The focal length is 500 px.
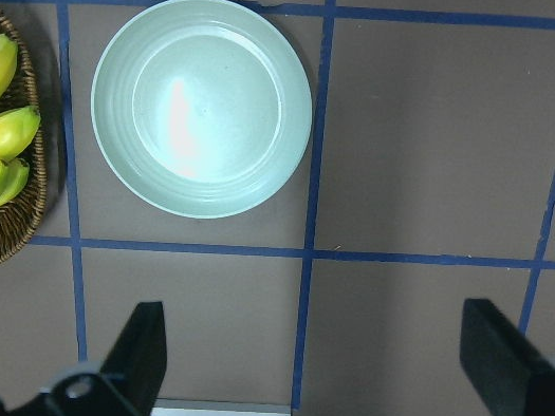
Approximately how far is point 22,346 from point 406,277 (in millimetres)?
426

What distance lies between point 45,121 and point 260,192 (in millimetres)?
216

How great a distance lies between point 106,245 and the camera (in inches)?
20.12

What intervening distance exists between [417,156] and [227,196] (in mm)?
187

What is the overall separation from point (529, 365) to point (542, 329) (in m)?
0.505

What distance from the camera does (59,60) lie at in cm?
45.0

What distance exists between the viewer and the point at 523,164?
0.482m

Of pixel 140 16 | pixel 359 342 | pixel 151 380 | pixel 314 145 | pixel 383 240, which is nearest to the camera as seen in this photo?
pixel 151 380

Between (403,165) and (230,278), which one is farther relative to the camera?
(230,278)

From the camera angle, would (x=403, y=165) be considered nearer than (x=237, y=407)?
Yes

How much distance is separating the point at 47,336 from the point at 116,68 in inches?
12.15

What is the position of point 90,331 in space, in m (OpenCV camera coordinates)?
(-0.204, 0.134, 0.545)

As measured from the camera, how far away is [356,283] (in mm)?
526

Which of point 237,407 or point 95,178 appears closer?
point 95,178

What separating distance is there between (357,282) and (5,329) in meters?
0.387

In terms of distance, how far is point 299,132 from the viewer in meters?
0.451

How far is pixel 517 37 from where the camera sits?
0.442 metres

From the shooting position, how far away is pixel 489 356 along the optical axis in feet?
0.411

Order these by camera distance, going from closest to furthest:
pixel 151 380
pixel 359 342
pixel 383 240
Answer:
1. pixel 151 380
2. pixel 383 240
3. pixel 359 342

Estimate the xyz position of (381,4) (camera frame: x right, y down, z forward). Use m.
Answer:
(0.092, -0.181, 0.433)

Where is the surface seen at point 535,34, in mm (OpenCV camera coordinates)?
(233, -157, 441)

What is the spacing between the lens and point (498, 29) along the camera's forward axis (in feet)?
1.444

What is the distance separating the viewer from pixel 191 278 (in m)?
0.524
